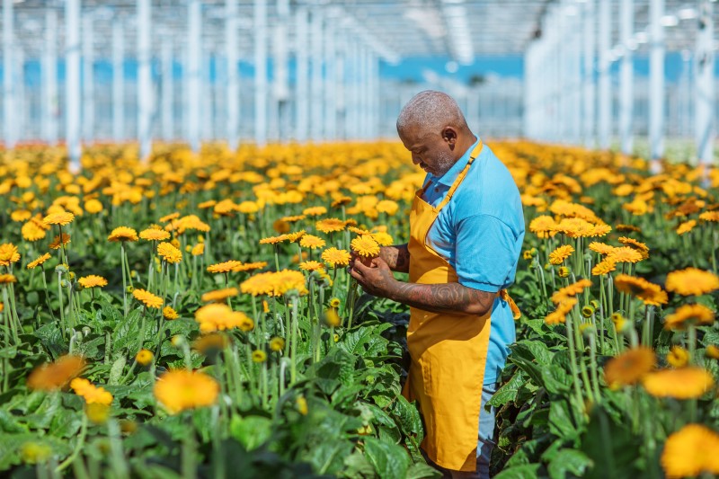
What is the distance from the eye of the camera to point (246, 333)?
7.74 ft

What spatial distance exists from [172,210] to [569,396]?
421 cm

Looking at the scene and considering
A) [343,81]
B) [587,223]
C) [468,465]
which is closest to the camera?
[468,465]

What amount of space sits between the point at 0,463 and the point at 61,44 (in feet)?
117

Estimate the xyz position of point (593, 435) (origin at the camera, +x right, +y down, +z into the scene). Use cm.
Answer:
(52, 43, 188)

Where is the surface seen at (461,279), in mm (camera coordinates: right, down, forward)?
(311, 120, 2582)

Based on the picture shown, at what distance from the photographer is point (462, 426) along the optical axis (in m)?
2.72

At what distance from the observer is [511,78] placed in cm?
4981

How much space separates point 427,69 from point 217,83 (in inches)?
569

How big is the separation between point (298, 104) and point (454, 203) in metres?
21.8

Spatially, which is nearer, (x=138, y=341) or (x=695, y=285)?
(x=695, y=285)

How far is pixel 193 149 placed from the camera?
16.0 metres

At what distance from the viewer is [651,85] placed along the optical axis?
1445cm

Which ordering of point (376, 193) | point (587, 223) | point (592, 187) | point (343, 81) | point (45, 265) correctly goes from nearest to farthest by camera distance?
1. point (587, 223)
2. point (45, 265)
3. point (376, 193)
4. point (592, 187)
5. point (343, 81)

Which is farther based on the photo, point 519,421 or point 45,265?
point 45,265

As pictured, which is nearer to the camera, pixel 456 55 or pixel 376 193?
pixel 376 193

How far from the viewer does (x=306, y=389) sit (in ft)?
7.45

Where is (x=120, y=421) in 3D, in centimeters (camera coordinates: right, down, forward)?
(-66, 50, 234)

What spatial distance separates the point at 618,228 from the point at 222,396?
2.46m

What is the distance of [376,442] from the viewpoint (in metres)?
2.30

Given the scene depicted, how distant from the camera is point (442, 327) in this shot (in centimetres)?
277

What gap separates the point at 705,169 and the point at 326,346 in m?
6.85

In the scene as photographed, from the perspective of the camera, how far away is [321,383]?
2357 millimetres
